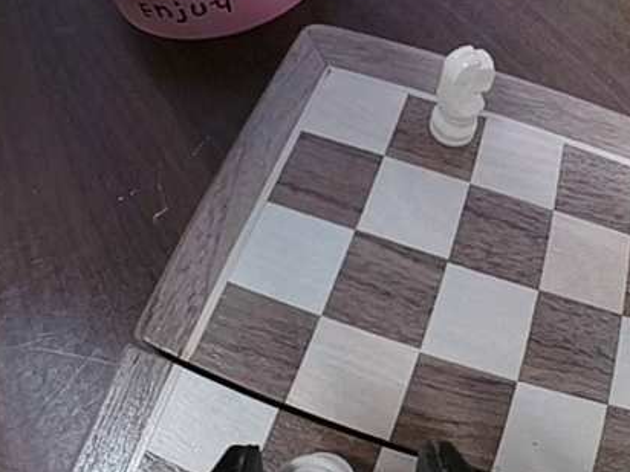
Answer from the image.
How far away does pixel x=149, y=257 sit from the point where this was shot? In cm, please.
Answer:
about 19.1 cm
camera-to-pixel x=563, y=153 minus camera-to-pixel x=490, y=385? In cm, please.
Answer:
about 3.1 cm
How far back from the lens is pixel x=110, y=394? In cm, please.
Answer:
about 14.5 cm
Depth estimate for pixel x=577, y=429, please. In cm, please.
Answer:
about 13.2 cm
Taking pixel x=583, y=182 as the reference, how far behind it is pixel x=20, y=121 in depth? In cm, please.
Answer:
about 5.8 cm
Give the 3D distance separating pixel x=149, y=257 and pixel x=20, y=121. In cm, please.
Answer:
about 10.9 cm
Distance between pixel x=577, y=429 and pixel x=490, y=385 please
In cm, please.
Answer:
about 3.1 cm
